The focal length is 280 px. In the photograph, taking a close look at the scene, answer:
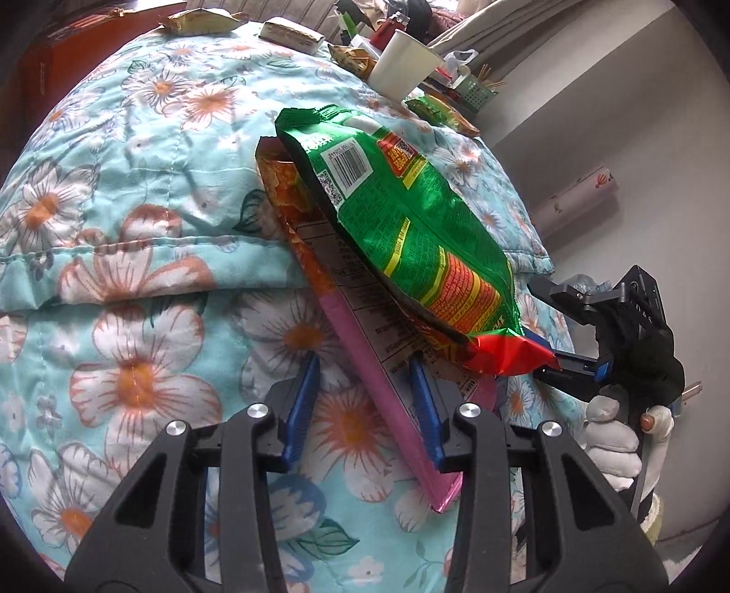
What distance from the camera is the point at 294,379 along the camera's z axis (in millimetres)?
98

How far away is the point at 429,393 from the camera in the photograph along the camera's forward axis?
0.093m

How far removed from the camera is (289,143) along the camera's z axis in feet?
0.345

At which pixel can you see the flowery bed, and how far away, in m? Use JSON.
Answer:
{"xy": [137, 256], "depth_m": 0.087}

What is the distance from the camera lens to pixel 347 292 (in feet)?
0.423

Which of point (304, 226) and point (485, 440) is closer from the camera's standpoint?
point (485, 440)

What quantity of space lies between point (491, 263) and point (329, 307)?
148 mm

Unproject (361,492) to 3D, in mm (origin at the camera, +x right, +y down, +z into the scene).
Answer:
(-3, 91, 102)

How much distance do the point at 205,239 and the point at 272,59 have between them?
21.3 centimetres

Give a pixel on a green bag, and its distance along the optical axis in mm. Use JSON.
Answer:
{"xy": [402, 215], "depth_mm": 160}

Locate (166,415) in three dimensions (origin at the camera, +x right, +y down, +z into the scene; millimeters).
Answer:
(-73, 46, 75)

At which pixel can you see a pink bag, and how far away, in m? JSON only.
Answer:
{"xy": [393, 406], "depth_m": 0.114}

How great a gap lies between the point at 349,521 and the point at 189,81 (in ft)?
0.934

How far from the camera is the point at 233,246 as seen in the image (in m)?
0.114

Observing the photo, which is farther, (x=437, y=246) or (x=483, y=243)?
(x=483, y=243)

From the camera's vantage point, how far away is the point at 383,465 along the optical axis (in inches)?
4.46

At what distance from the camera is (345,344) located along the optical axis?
0.382 ft

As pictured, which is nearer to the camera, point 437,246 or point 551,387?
point 437,246

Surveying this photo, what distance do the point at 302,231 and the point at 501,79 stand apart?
1.534 m

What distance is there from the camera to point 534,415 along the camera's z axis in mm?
199
